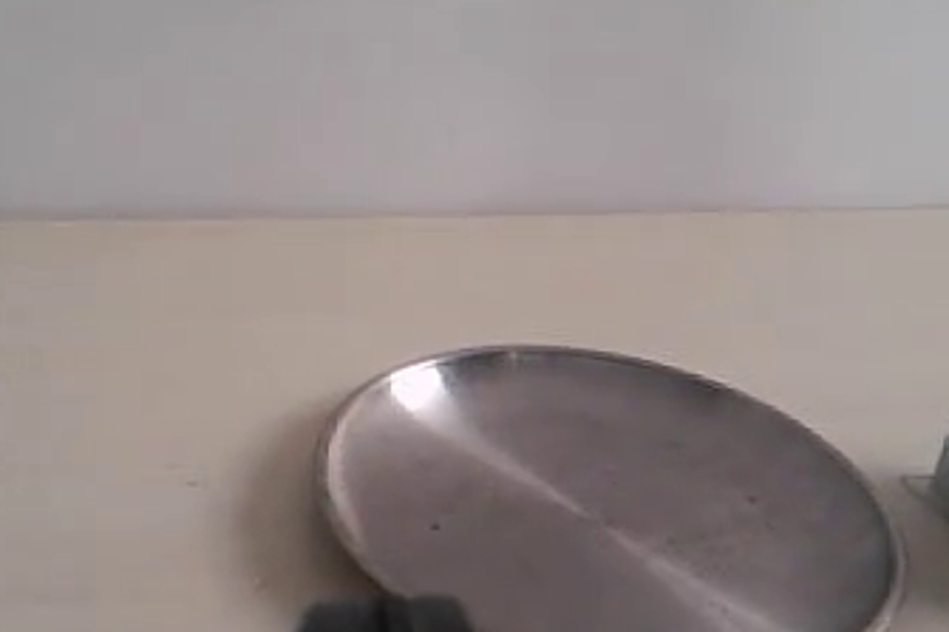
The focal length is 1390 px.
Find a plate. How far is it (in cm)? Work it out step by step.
Pixel: (641, 528)
Edges: (321, 455), (899, 583)
Apparent size = sqrt((899 - 321)^2 + (583 - 455)^2) = 592 px
Real size: about 19.6 cm
Depth = focal length * real size / apparent size = 1390 * 19.6 / 592 = 46.0 cm
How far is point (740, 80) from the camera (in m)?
0.739
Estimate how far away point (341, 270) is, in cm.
66.4
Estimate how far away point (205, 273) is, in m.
0.649
